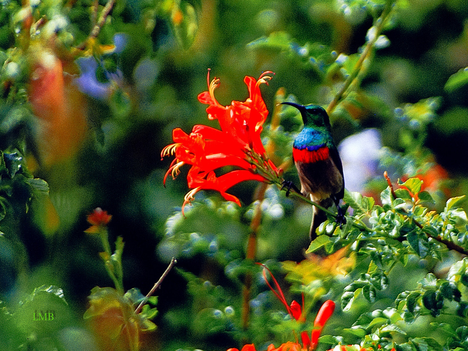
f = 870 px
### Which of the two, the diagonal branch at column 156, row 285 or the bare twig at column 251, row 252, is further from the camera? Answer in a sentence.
The farther one is the bare twig.

